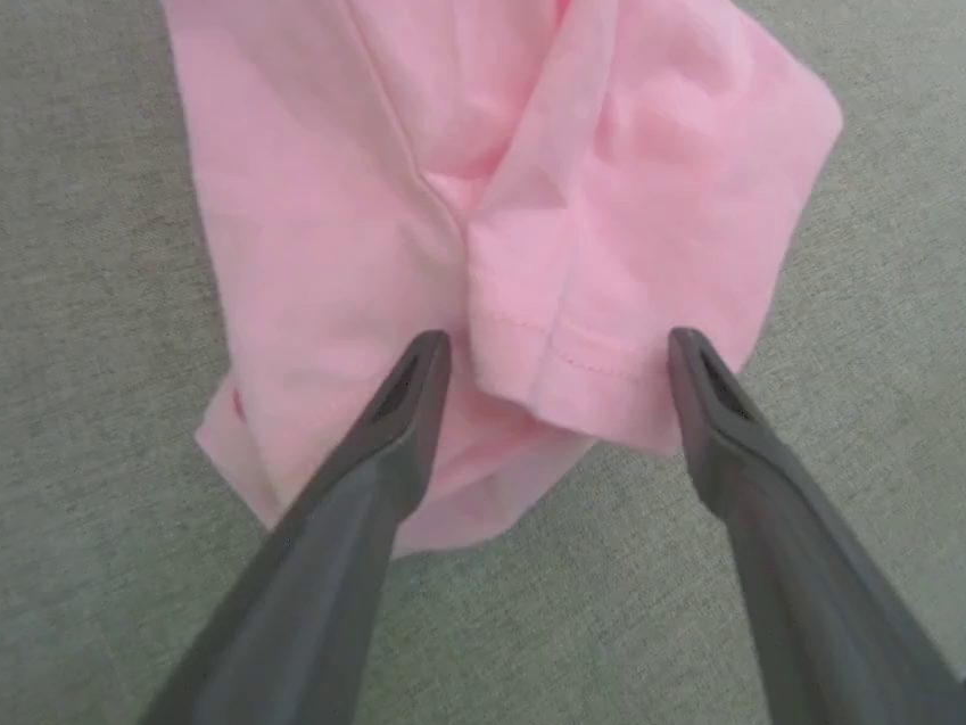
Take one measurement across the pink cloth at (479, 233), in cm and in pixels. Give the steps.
Real size ~ 12.7 cm
Opposite edges: (206, 233), (791, 233)
Size in the image = 791 - 206 = 585 px
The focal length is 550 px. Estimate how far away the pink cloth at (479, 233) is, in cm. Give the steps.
Distance from the camera = focal length * real size / size in the image = 550 * 12.7 / 585 = 11.9 cm
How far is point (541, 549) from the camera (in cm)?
13.7
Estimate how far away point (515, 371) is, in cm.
9.9
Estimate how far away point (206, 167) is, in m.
0.113
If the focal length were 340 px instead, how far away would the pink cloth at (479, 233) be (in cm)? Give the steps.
Distance from the camera = focal length * real size / size in the image = 340 * 12.7 / 585 = 7.4 cm
